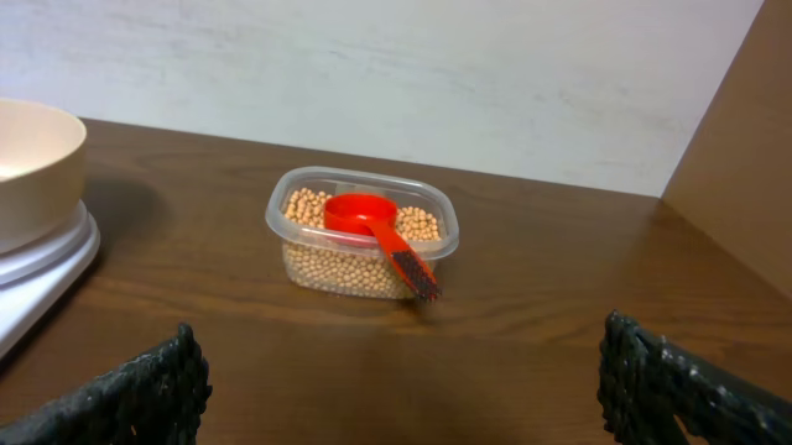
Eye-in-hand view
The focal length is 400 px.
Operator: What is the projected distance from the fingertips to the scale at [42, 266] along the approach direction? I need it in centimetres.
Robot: Looks like 16.6 cm.
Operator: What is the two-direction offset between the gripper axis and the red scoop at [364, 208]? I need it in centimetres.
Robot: It's 2.7 cm left and 6.8 cm down.
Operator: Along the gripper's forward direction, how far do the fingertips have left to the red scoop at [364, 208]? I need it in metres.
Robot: That'd be 0.260 m.
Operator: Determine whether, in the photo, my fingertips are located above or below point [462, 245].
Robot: In the photo, the fingertips are below point [462, 245].
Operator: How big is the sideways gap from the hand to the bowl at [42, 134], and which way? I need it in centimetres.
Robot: For the bowl at [42, 134]: 28.8 cm left.
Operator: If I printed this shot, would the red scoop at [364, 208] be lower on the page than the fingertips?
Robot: No.
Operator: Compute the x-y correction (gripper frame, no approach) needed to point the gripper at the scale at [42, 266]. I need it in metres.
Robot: Move 0.246 m left and 0.074 m down.
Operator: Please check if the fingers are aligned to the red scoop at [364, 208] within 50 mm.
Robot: No.
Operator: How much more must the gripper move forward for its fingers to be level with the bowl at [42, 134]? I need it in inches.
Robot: Estimated 9.9 in.
